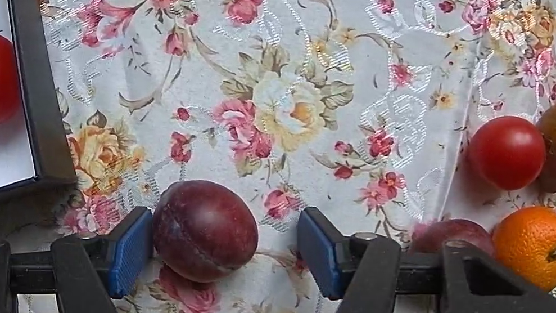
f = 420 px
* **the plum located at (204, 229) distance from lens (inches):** 5
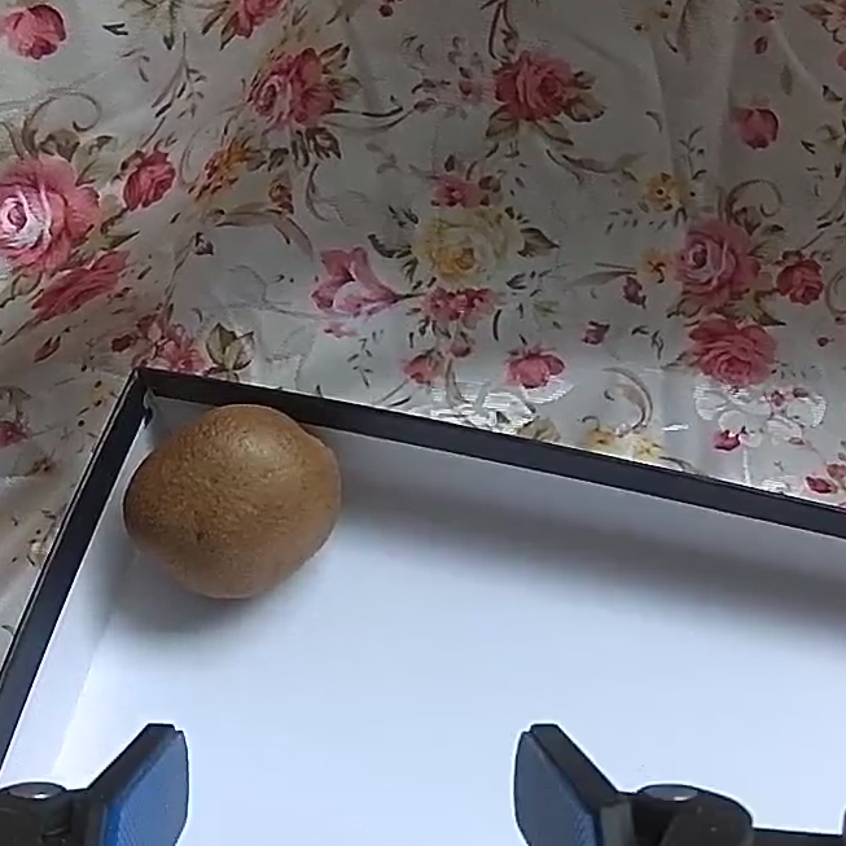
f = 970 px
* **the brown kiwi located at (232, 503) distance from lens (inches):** 9
